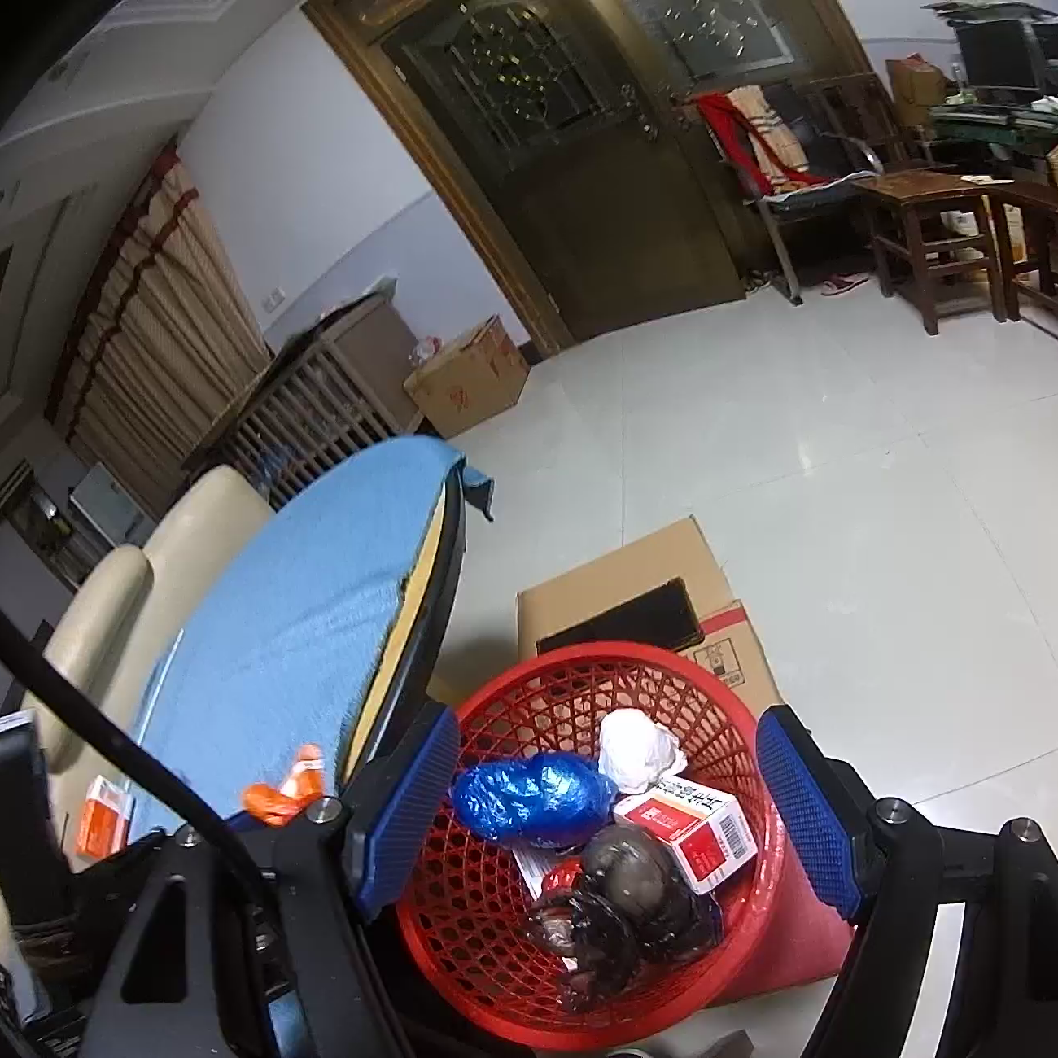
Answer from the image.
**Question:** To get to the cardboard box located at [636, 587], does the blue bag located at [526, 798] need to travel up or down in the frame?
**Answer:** up

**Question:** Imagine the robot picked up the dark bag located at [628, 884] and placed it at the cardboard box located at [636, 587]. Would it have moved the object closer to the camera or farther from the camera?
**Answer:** farther

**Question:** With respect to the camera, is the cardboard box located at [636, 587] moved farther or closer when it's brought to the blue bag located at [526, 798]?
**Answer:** closer

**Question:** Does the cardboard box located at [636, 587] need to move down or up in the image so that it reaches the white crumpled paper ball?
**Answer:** down

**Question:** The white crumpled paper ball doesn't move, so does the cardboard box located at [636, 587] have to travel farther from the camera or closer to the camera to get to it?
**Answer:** closer

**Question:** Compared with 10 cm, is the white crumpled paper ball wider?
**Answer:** no

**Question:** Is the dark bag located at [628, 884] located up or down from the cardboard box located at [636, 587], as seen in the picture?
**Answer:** down

